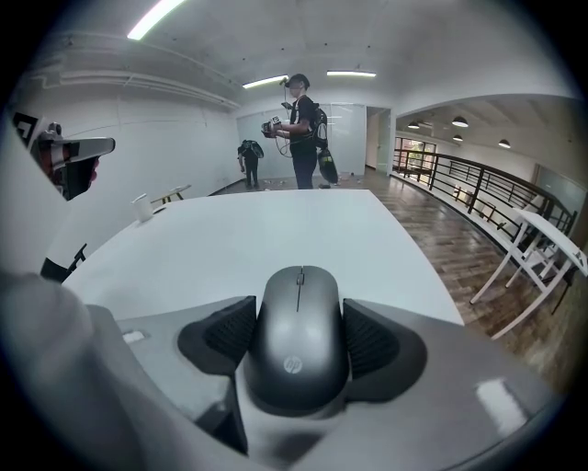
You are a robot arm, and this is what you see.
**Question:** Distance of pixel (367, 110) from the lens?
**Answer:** 10.9 ft.

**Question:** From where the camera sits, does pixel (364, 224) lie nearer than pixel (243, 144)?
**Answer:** Yes.

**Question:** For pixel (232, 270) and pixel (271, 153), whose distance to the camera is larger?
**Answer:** Pixel (271, 153).

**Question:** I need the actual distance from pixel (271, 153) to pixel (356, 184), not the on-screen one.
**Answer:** 9.0 ft.

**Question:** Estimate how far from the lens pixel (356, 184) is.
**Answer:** 10.0 ft.

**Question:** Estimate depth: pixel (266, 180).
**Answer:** 13.4 ft.

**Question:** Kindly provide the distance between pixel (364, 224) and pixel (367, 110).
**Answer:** 17.6 ft.

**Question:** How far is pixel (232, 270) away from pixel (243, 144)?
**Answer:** 11.9 ft.

